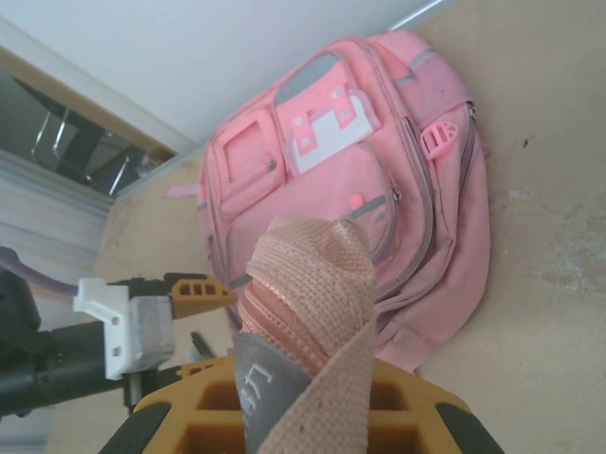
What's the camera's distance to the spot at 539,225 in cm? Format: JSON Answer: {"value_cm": 32.7}
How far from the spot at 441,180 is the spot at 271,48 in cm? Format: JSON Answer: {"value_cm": 42.2}
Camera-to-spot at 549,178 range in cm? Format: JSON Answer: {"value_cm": 33.7}
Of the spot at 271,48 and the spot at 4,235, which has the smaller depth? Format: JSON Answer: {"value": "spot at 271,48"}
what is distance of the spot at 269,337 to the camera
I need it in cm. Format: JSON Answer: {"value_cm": 6.2}
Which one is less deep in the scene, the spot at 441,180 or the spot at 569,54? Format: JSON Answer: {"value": "spot at 441,180"}
